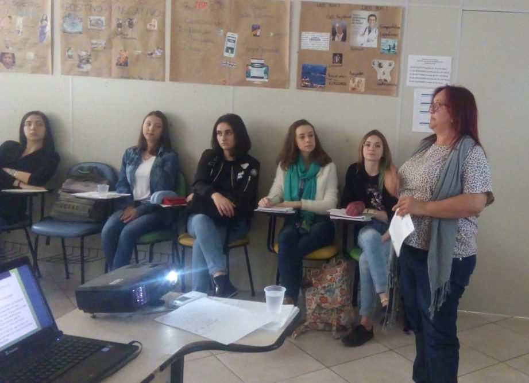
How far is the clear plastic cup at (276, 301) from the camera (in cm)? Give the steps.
Edge pixels: (275, 285), (275, 314)
Actual size ≈ 9.0 cm
Size in pixels = 314 - 285 = 29 px
Focal length ≈ 490 px
Distance from the camera = focal length · actual size / size in pixels = 490 · 9.0 / 29 = 152.1 cm
